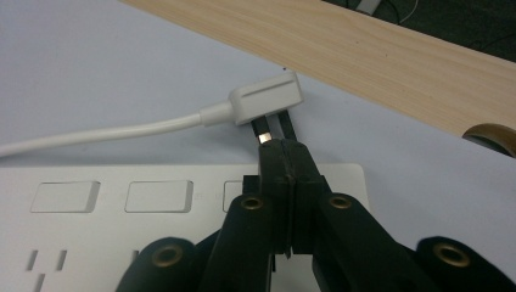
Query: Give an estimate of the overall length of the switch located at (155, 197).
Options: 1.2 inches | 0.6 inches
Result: 1.2 inches
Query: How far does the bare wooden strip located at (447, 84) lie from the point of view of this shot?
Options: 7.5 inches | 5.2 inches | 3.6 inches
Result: 7.5 inches
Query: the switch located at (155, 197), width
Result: 0.5 inches
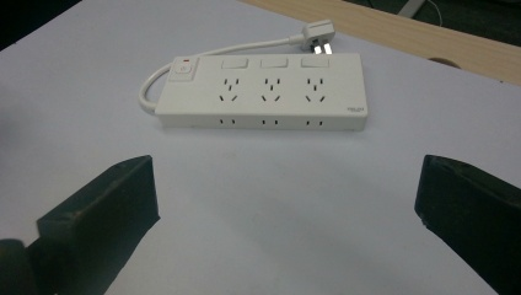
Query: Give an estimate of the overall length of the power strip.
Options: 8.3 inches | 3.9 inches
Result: 8.3 inches
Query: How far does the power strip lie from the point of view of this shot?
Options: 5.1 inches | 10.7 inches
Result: 10.7 inches
